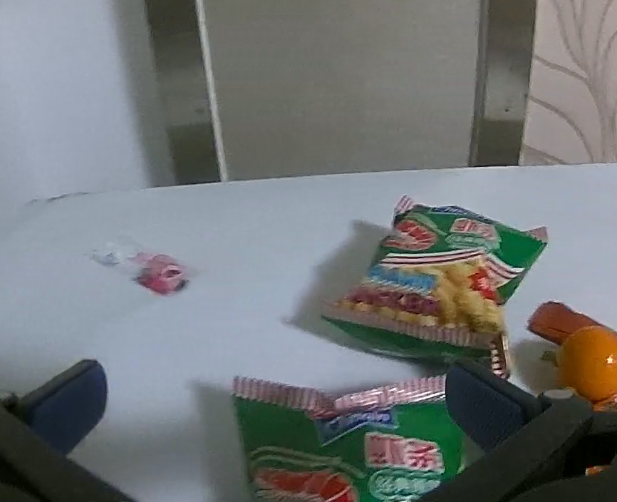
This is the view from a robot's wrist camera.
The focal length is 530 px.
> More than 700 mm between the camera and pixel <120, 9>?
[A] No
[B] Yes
A
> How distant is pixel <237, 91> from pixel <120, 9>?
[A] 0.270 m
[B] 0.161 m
B
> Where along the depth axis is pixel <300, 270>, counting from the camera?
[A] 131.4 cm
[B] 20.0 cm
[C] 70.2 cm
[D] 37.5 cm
D
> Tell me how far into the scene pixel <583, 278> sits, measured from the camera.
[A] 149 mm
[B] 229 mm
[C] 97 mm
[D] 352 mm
D
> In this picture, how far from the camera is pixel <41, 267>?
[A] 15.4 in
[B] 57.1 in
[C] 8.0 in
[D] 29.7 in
A
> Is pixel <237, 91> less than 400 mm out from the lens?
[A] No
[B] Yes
A
